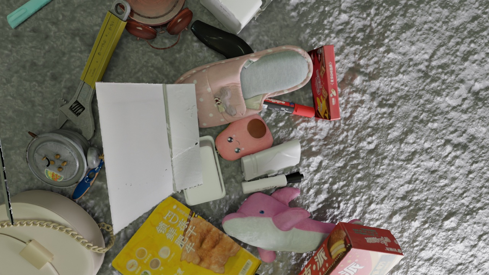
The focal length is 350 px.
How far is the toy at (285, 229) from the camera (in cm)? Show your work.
Edges: (252, 193), (311, 251)
Real size ≈ 16.1 cm
Apparent size = √((311 − 252)² + (251 − 193)²) = 83 px
Distance = focal length × real size ÷ apparent size = 350 × 16.1 ÷ 83 = 67.9 cm
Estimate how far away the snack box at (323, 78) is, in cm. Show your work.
Edges: (321, 46), (328, 120)
Real size ≈ 13.9 cm
Apparent size = √((328 − 321)² + (120 − 46)²) = 74 px
Distance = focal length × real size ÷ apparent size = 350 × 13.9 ÷ 74 = 65.7 cm
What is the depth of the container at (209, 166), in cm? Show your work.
Edges: (200, 137), (214, 200)
Real size ≈ 12.3 cm
Apparent size = √((214 − 200)² + (200 − 137)²) = 65 px
Distance = focal length × real size ÷ apparent size = 350 × 12.3 ÷ 65 = 66.2 cm
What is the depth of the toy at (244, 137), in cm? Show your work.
Edges: (215, 147), (269, 128)
Real size ≈ 10.9 cm
Apparent size = √((269 − 215)² + (147 − 128)²) = 57 px
Distance = focal length × real size ÷ apparent size = 350 × 10.9 ÷ 57 = 66.9 cm
